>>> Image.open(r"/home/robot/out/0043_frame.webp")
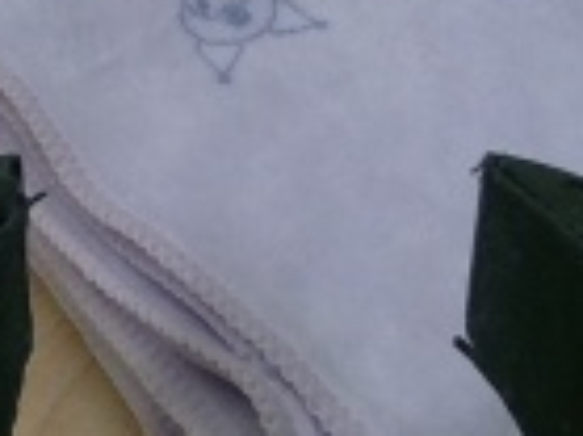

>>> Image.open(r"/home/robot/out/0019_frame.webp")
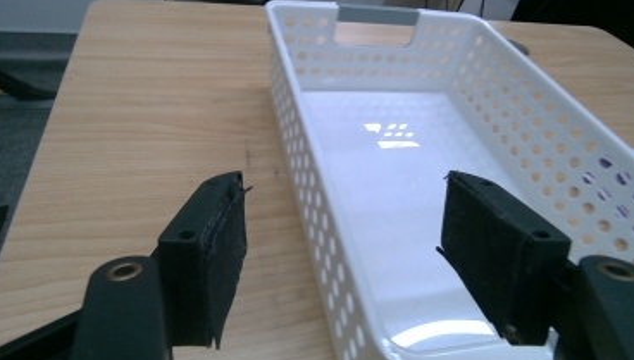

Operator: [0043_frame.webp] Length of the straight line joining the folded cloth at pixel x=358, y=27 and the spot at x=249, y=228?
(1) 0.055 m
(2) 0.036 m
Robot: (1)
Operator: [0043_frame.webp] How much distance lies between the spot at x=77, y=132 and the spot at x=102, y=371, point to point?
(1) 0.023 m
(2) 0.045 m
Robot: (2)
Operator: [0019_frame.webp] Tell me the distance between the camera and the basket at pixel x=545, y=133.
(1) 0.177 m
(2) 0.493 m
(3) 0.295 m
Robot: (3)
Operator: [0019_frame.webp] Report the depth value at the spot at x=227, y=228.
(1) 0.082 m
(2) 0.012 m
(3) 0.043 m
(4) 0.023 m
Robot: (1)
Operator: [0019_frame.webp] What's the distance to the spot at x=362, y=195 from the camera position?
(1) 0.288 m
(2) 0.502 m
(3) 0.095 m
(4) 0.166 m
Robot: (1)
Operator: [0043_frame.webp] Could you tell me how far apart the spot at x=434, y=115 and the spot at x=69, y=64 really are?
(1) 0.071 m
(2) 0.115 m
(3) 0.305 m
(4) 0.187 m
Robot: (1)
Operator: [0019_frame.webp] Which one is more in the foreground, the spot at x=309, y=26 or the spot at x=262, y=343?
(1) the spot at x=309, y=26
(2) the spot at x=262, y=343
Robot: (2)
